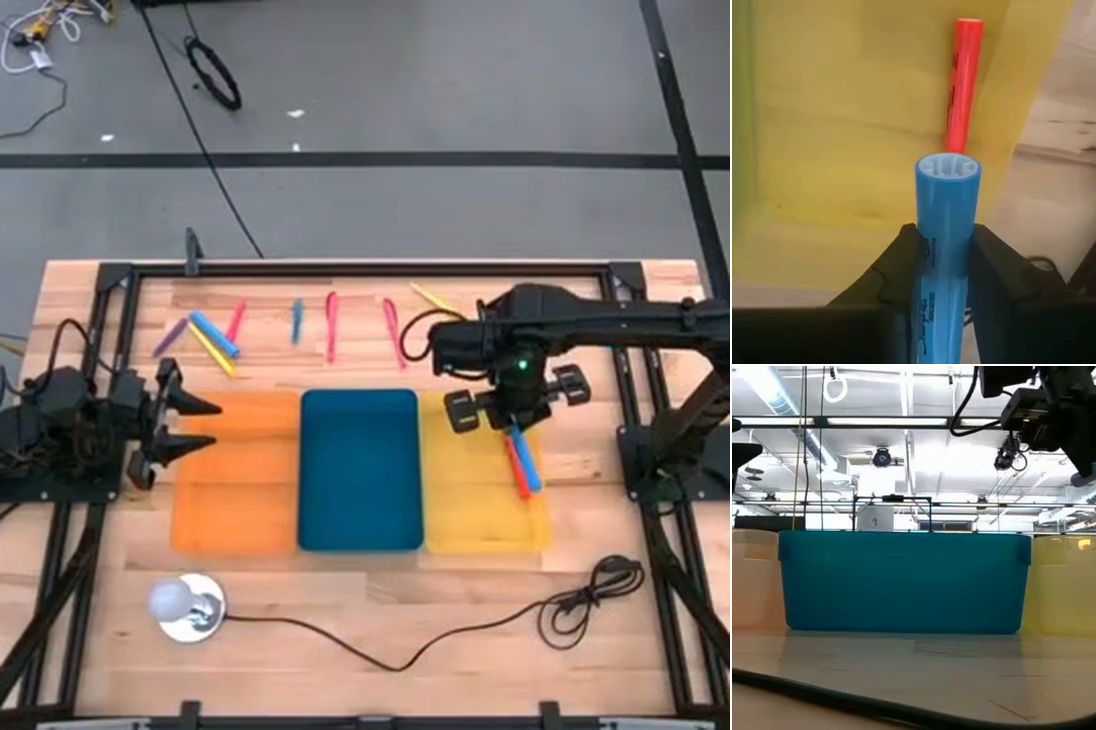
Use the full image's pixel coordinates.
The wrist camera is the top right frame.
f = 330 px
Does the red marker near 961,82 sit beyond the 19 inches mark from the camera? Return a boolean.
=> False
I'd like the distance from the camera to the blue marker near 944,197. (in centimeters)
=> 8.9 centimeters or so.
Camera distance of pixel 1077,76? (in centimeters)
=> 25.3 centimeters.
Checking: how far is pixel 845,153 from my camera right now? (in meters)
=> Approximately 0.271 meters.
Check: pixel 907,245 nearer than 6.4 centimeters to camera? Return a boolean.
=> False
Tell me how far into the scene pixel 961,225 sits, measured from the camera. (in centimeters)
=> Roughly 9.3 centimeters from the viewpoint.
